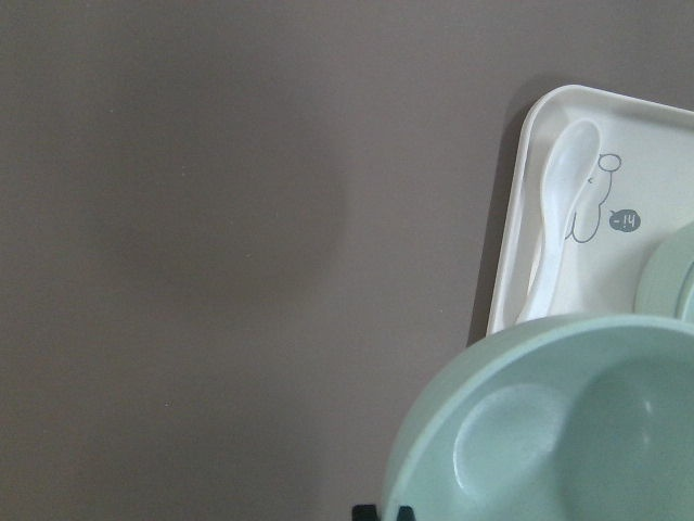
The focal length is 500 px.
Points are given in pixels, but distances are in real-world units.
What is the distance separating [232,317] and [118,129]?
11.6 centimetres

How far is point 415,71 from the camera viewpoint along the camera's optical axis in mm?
296

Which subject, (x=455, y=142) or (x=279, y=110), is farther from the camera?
(x=455, y=142)

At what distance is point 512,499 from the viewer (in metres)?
0.20

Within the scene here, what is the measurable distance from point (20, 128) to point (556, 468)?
288 millimetres

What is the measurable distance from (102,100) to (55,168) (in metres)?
0.04

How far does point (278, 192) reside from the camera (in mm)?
285

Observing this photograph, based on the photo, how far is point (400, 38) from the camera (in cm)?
29.0

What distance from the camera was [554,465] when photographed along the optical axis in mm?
206

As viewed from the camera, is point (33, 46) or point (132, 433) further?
point (132, 433)

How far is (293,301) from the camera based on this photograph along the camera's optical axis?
299 millimetres

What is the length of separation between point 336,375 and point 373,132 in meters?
0.15

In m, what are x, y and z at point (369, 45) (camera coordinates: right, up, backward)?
(0.012, 0.124, -0.286)

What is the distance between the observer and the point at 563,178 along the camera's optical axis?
0.32 metres

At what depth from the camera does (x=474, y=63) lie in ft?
1.00

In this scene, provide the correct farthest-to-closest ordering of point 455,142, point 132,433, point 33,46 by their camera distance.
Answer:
1. point 455,142
2. point 132,433
3. point 33,46

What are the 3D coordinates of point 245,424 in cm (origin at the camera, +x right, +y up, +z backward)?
(-6.1, -9.7, -30.3)

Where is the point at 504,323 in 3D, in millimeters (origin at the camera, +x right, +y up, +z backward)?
(106, -41, -342)

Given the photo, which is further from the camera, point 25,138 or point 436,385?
point 25,138

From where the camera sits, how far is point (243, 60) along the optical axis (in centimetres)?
26.8

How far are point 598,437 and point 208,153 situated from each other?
0.23m

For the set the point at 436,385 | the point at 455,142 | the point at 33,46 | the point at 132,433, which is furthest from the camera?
the point at 455,142

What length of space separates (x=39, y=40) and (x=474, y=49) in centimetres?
23.4
